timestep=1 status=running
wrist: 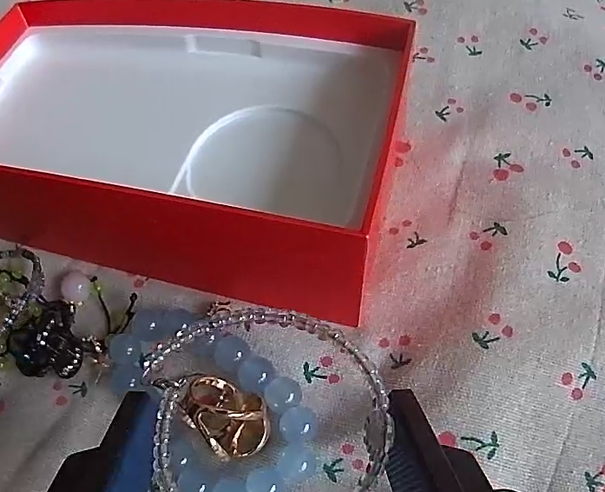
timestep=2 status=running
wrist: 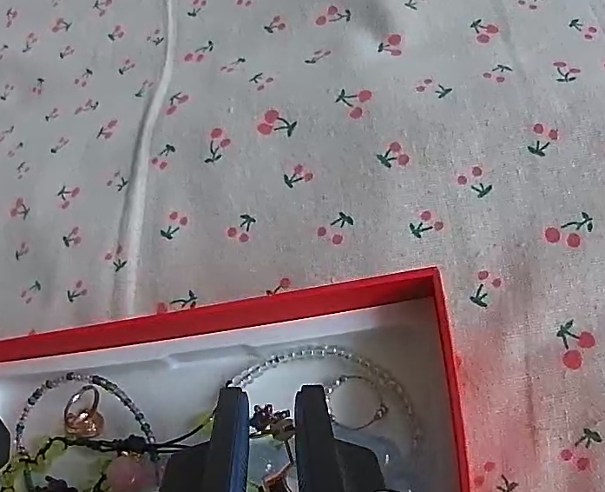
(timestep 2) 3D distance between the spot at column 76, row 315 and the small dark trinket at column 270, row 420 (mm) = 127
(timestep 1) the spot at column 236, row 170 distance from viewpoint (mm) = 175
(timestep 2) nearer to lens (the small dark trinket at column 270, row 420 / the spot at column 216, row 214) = small dark trinket at column 270, row 420
